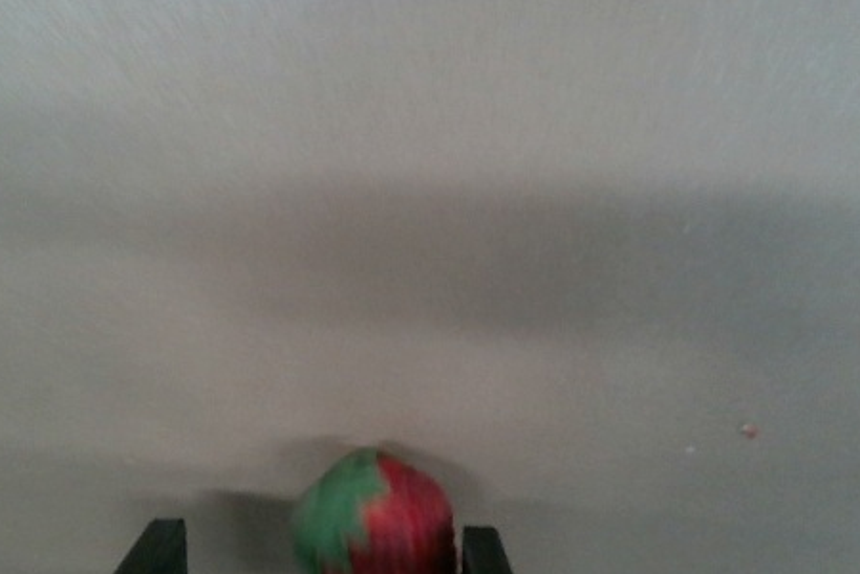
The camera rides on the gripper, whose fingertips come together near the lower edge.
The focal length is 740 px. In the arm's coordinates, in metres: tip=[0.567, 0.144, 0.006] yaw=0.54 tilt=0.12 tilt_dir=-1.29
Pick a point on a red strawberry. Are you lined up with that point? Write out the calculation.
Red strawberry: pixel (373, 525)
Spot straight below the gripper: (326, 559)
Gap right in the picture ≈ 0.011 m
Gap up in the picture ≈ 0.018 m
Picture right, in the arm's axes = (cos(yaw), sin(yaw)) = (cos(0.54), sin(0.54)) = (0.858, 0.514)
Picture up, in the arm's axes = (-sin(yaw), cos(yaw)) = (-0.514, 0.858)
Move = gap right × picture right + gap up × picture up = 0.011 × (0.858, 0.514) + 0.018 × (-0.514, 0.858) = (0.000, 0.021) m
Target = tip + move = (0.567, 0.144) + (0.000, 0.021) = (0.567, 0.165) m
Length of the move = √(0.000² + 0.021²) = 0.021 m
Lined up (within 0.02 m)? 0.021 ≥ 0.02, so no
